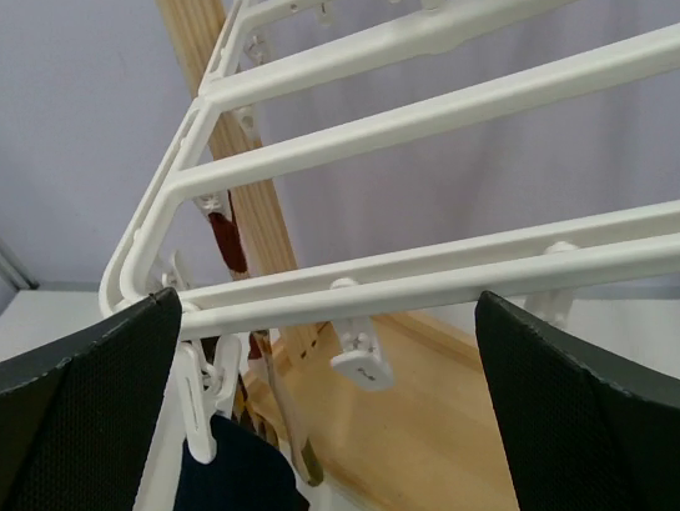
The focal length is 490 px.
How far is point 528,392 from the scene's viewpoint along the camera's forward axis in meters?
0.112

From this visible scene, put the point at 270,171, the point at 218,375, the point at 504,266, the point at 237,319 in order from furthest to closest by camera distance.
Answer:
the point at 270,171 > the point at 218,375 > the point at 237,319 > the point at 504,266

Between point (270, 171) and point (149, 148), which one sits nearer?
point (270, 171)

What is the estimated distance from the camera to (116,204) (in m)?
0.717

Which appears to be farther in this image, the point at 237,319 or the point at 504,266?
the point at 237,319

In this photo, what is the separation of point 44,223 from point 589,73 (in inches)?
32.19

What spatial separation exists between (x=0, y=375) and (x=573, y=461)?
0.340 feet

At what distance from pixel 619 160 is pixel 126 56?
0.579m

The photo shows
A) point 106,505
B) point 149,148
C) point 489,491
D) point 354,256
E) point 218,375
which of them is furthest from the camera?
point 354,256

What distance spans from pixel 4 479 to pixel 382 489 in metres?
0.530

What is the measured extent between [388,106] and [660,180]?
0.333 m

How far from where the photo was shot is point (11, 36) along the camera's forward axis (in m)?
0.550

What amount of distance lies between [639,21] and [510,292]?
16.78 inches

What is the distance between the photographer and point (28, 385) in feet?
0.255

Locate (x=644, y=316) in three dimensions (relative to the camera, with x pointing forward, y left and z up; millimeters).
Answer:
(655, -408, -82)

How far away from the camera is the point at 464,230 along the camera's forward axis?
663mm

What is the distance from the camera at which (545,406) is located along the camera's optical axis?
103 mm

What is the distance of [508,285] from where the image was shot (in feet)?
0.524

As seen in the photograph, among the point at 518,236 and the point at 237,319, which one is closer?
the point at 518,236

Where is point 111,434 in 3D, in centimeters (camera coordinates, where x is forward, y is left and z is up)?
(10.6, 5.0, -3.9)

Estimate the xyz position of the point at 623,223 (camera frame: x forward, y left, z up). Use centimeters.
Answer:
(15.4, -8.9, 1.0)

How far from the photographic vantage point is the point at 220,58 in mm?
345

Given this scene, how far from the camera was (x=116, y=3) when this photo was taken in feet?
1.661
